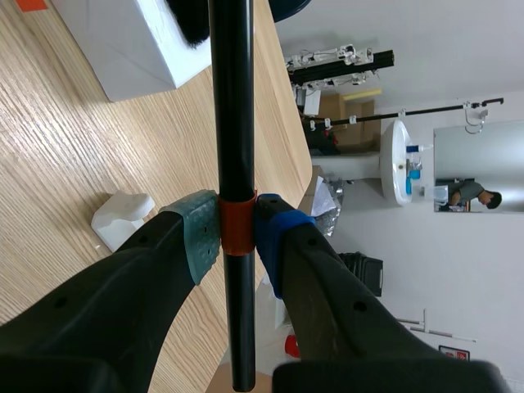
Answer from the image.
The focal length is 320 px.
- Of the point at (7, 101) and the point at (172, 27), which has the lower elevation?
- The point at (7, 101).
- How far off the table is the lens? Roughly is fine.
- 257 mm.
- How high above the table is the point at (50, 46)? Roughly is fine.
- 0 mm.
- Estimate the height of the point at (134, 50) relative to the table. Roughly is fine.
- 58 mm.
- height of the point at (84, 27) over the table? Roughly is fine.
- 22 mm.
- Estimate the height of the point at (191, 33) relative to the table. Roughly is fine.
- 85 mm.
